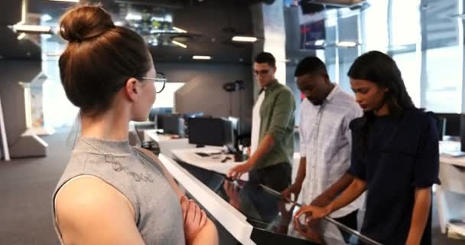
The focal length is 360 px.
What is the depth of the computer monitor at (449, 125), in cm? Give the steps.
Edges: (435, 114), (461, 114)
True span ≈ 31.2 cm
Apparent span = 461 - 435 = 26 px
Depth = focal length * true span / apparent span = 360 * 31.2 / 26 = 432.0 cm
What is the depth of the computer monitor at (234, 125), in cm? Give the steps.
Edges: (233, 116), (233, 130)
True span ≈ 16.6 cm
Apparent span = 130 - 116 = 14 px
Depth = focal length * true span / apparent span = 360 * 16.6 / 14 = 426.9 cm
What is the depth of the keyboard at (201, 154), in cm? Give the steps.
Edges: (195, 153), (209, 155)
True span ≈ 16.8 cm
Apparent span = sqrt((209 - 195)^2 + (155 - 153)^2) = 14 px
Depth = focal length * true span / apparent span = 360 * 16.8 / 14 = 432.0 cm
